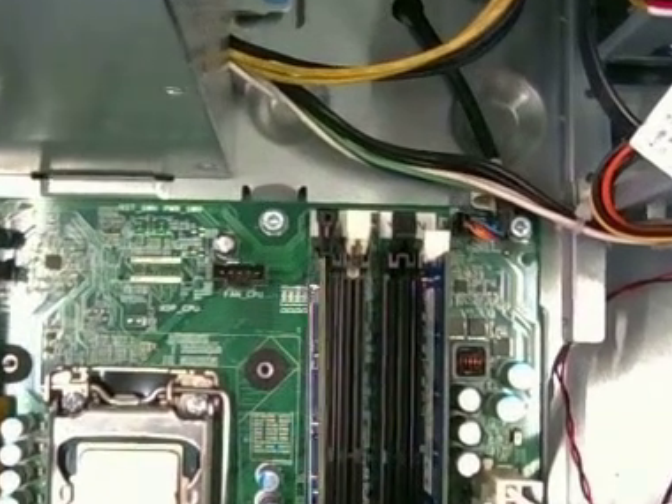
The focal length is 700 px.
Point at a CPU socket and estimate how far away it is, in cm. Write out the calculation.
Pixel: (140, 467)
Endpoints: (51, 491), (227, 493)
Size in pixels = √((227 - 51)² + (493 - 491)²) = 176 px
Real size ≈ 5.1 cm
Distance = focal length · real size / size in pixels = 700 · 5.1 / 176 = 20.3 cm
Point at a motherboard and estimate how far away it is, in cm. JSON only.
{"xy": [38, 430], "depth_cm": 20.4}
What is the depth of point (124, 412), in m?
0.202
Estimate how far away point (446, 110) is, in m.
0.221
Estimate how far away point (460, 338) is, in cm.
20.5
